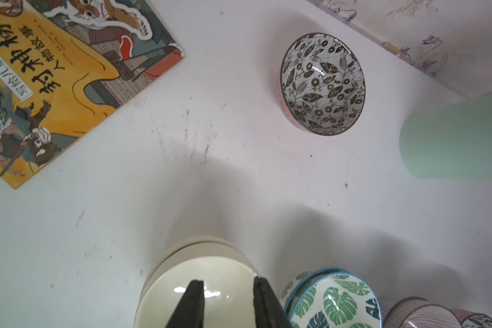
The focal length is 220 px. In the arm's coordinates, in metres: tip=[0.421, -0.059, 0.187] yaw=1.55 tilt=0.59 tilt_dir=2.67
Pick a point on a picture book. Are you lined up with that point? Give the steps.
Picture book: pixel (25, 68)
Spot straight below the gripper: (189, 218)
Offset right in the picture ~ -0.168 m
Offset up in the picture ~ 0.150 m
Picture right, in the arm's axes = (cos(yaw), sin(yaw)) = (cos(1.55), sin(1.55)) = (0.021, 1.000)
Picture up, in the arm's axes = (-sin(yaw), cos(yaw)) = (-1.000, 0.021)
Move = offset right * picture right + offset up * picture up = -0.168 * (0.021, 1.000) + 0.150 * (-1.000, 0.021) = (-0.154, -0.165) m
Goal = tip + move = (0.421, -0.059) + (-0.154, -0.165) = (0.267, -0.224) m
Length of the move = sqrt((-0.154)**2 + (-0.165)**2) = 0.226 m
Lined up (within 0.02 m)? 0.226 >= 0.02, so no
